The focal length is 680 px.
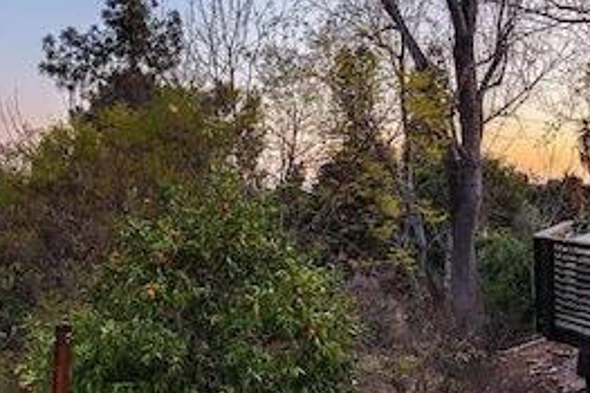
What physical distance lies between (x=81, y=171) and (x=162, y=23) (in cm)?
757

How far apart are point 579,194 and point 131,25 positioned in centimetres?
1226

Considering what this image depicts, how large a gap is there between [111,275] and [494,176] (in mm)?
15959

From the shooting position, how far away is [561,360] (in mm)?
12399

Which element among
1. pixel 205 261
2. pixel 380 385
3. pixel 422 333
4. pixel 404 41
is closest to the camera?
pixel 205 261

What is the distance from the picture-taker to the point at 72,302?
8.25m

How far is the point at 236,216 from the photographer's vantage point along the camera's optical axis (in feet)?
18.4

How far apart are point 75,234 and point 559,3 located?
1164 centimetres

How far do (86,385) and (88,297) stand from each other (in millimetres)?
1363

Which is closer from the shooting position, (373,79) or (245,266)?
(245,266)

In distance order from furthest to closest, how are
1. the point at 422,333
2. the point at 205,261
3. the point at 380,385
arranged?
1. the point at 422,333
2. the point at 380,385
3. the point at 205,261

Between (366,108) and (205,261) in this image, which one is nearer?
(205,261)

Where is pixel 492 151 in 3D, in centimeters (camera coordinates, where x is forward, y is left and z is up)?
(1642, -448, 106)

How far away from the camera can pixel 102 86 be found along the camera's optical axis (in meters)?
16.1

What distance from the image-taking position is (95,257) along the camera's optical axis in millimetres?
9499

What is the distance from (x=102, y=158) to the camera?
10153 millimetres

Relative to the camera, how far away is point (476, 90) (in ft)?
46.2

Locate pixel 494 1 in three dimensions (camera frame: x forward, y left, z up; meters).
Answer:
(14.62, -4.06, 4.07)

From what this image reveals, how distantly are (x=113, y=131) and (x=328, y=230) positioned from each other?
14.1 feet

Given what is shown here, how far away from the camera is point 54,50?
54.2 ft

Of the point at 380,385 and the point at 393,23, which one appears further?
the point at 393,23

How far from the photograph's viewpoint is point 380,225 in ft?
42.3

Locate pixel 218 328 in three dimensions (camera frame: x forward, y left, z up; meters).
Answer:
(5.11, 0.59, -0.99)
